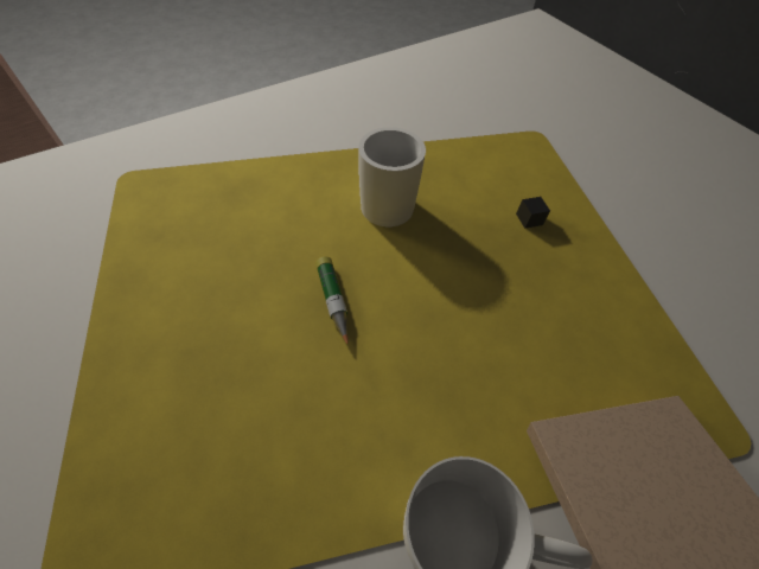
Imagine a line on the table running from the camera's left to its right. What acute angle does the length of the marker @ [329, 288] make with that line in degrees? 73 degrees.
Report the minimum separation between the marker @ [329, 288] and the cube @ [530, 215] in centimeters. 20.6 centimeters.
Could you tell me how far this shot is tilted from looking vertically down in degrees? 34 degrees.
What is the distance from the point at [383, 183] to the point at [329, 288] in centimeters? 10.9 centimeters.
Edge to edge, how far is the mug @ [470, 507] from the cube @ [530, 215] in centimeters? 26.2 centimeters.
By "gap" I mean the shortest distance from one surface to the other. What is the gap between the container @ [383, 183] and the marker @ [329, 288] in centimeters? 6.7 centimeters.
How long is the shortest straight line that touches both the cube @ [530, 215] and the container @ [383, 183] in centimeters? 11.0 centimeters.
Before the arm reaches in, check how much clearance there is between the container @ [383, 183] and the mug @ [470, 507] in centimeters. 23.7 centimeters.
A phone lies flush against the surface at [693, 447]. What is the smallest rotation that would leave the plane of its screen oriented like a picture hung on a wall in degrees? 78 degrees.
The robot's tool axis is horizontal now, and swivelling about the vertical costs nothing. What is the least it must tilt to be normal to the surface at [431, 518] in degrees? 90 degrees.
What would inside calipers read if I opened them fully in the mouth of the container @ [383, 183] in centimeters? 5.3 centimeters.
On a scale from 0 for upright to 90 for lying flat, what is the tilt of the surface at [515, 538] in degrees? 4 degrees.
